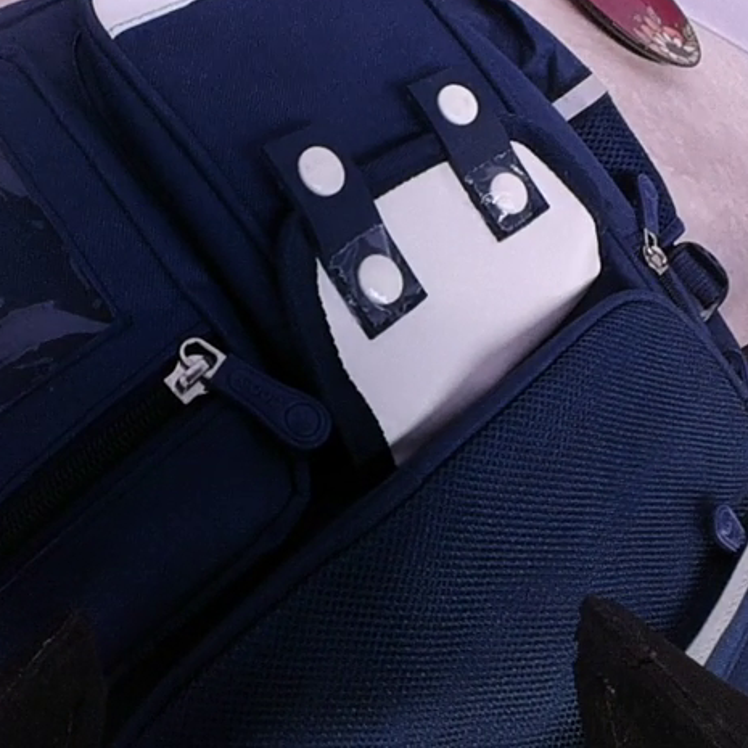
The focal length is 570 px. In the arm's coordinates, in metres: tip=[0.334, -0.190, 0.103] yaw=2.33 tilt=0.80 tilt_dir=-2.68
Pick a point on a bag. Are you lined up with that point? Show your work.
Bag: pixel (274, 338)
Going straight down, the gripper lands at: (305, 624)
Error right in the image ≈ -0.005 m
Error up in the image ≈ 0.068 m
Image right, in the arm's axes = (cos(yaw), sin(yaw)) = (cos(2.33), sin(2.33)) = (-0.688, 0.725)
Image up, in the arm's axes = (-sin(yaw), cos(yaw)) = (-0.725, -0.688)
Move = error right * image right + error up * image up = -0.005 * (-0.688, 0.725) + 0.068 * (-0.725, -0.688) = (-0.046, -0.050) m
Target = tip + move = (0.334, -0.190) + (-0.046, -0.050) = (0.288, -0.240) m
Distance to move = sqrt((-0.046)^2 + (-0.050)^2) = 0.068 m
Lined up (within 0.02 m)? 0.068 >= 0.02, so no
